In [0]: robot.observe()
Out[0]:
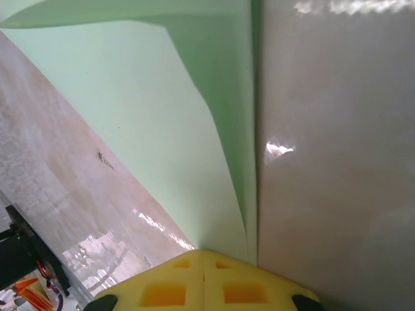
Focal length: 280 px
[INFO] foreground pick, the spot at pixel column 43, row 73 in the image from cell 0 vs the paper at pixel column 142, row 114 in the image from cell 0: The paper at pixel column 142, row 114 in the image from cell 0
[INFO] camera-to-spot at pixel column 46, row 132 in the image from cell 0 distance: 15.4 centimeters
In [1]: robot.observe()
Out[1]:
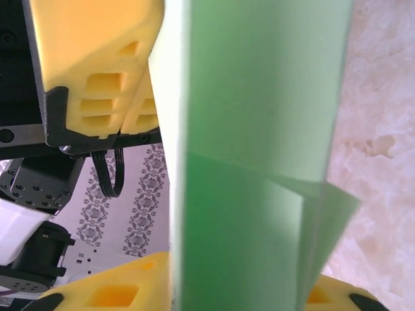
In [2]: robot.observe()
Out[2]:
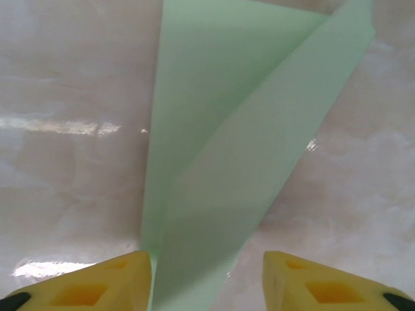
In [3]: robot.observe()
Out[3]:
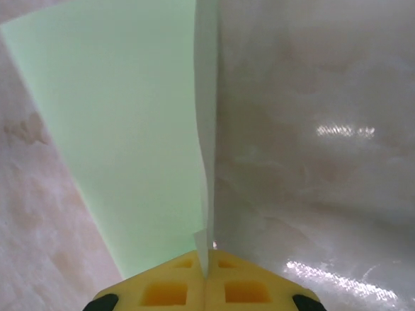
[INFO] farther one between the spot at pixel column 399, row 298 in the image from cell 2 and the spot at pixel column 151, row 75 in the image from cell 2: The spot at pixel column 151, row 75 in the image from cell 2
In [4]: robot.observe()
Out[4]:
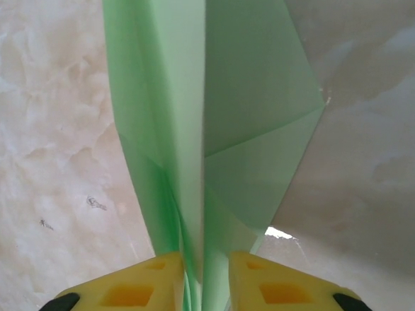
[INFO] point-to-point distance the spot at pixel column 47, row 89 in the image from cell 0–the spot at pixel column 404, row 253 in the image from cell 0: 14.1 centimeters
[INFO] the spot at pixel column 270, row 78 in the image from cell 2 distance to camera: 10.6 centimeters
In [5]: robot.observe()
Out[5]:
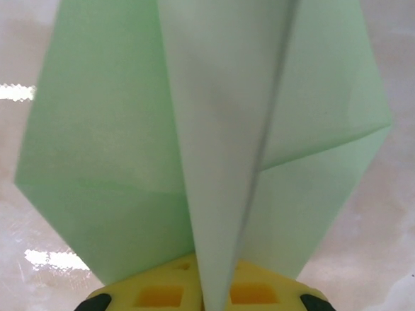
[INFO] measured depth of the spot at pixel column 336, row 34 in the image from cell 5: 7.3 centimeters
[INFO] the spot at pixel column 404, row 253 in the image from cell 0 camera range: 4.5 centimeters
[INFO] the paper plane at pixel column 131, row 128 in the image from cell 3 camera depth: 16.3 centimeters
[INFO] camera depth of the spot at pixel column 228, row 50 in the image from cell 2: 10.7 centimeters
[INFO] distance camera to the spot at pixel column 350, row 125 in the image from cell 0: 4.3 centimeters
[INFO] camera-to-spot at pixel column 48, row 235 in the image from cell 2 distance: 11.0 centimeters
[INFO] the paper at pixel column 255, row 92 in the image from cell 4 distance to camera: 9.6 centimeters
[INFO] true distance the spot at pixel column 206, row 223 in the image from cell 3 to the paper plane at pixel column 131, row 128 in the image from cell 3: 7.1 centimeters
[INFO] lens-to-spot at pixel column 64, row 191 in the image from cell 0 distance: 18.2 centimeters
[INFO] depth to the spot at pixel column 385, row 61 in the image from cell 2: 11.7 centimeters
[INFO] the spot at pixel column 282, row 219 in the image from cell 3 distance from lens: 12.0 centimeters
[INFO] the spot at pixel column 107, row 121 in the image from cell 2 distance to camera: 10.6 centimeters
